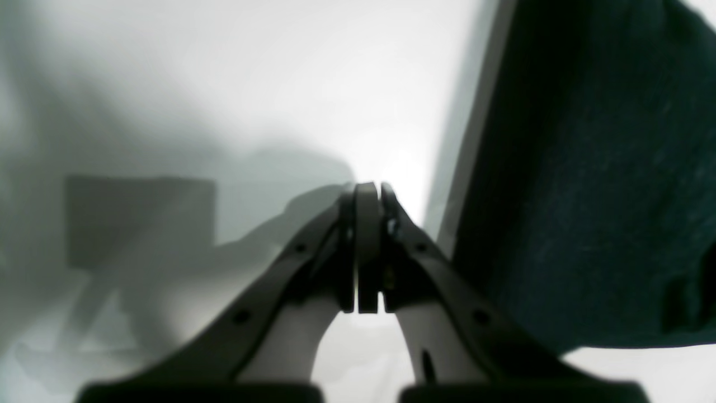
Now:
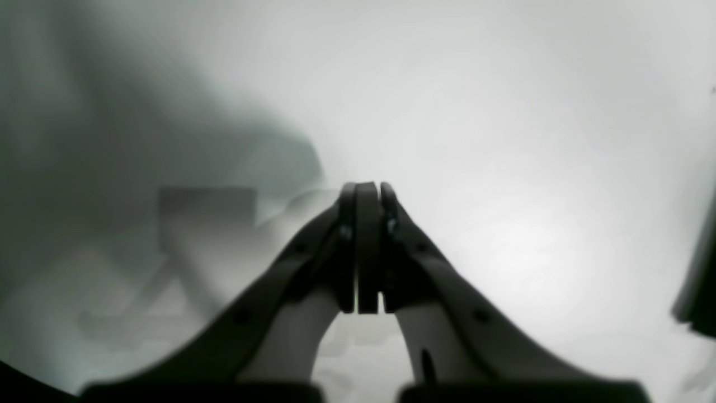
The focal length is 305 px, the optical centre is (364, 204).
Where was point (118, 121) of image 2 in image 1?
out of view
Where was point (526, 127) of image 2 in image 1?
[349, 105]
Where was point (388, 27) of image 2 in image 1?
out of view
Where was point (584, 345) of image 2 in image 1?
hidden
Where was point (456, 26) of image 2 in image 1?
out of view
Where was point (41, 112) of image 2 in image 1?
out of view
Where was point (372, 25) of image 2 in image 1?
out of view
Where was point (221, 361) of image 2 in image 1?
on the gripper
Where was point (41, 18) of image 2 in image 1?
out of view
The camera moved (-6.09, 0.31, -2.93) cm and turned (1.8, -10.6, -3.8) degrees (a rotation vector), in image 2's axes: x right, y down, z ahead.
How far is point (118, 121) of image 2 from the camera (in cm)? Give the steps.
Same point in image 1: out of view, so can't triangulate
Depth by eye ≈ 15.1 cm
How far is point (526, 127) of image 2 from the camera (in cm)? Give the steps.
Same point in image 1: (349, 105)
Lens distortion: small
With the camera's turn undone = (349, 105) rotated by (-1.8, 10.6, 3.8) degrees = (412, 116)
Disparity in x = 412 - 526 = -114 px
Pixels from centre = 412 - 364 = 48 px
Depth = (focal length * move right - pixels from centre * move ahead) / disparity = (305 * (-6.09) - 48 * (-2.93)) / (-114) = (-1857.45 - (-140.64)) / (-114) = -1716.81 / (-114) = 15.1 cm
